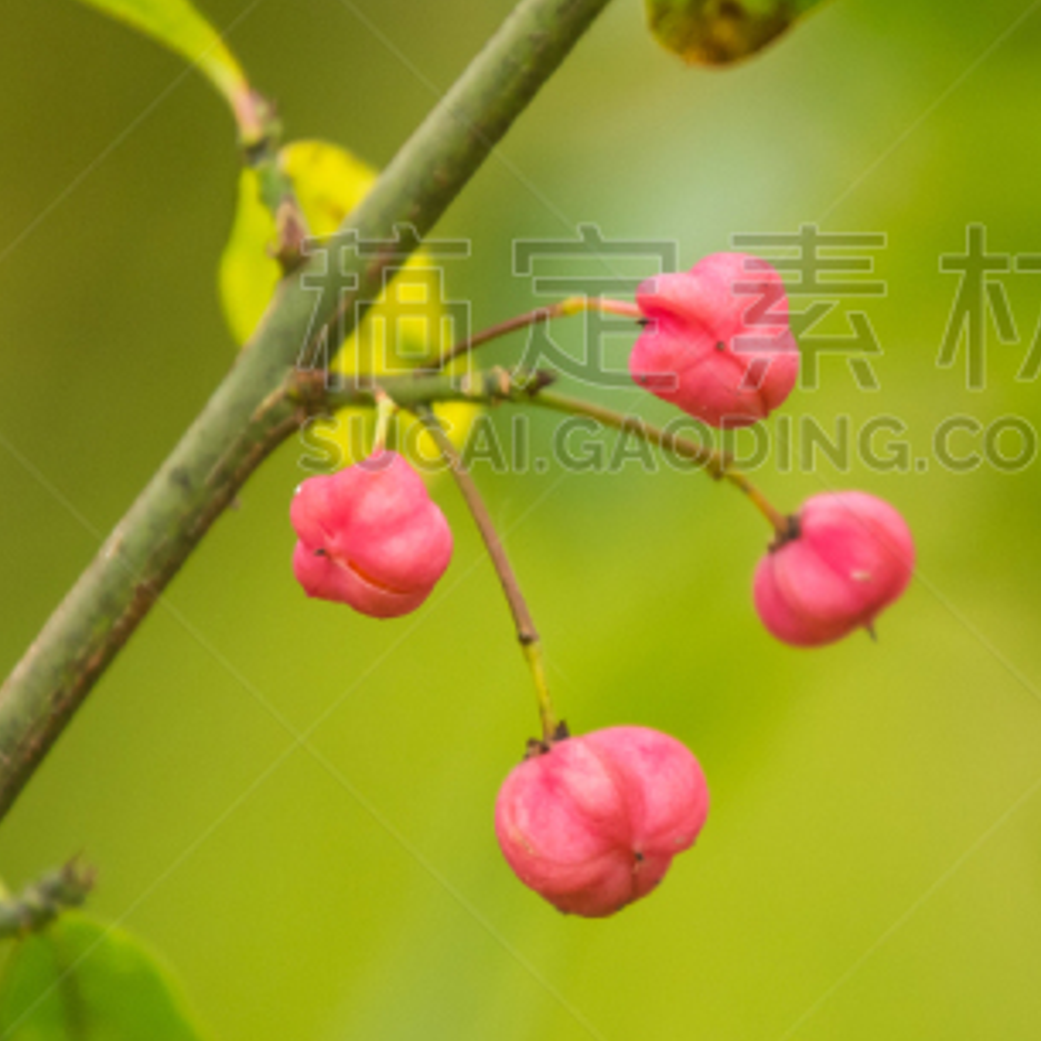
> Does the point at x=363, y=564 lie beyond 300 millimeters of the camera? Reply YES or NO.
NO.
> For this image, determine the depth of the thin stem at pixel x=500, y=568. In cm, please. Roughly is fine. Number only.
16
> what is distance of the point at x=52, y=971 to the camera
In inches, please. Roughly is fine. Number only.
7
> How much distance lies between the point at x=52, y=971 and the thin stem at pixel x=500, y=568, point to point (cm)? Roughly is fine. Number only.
4
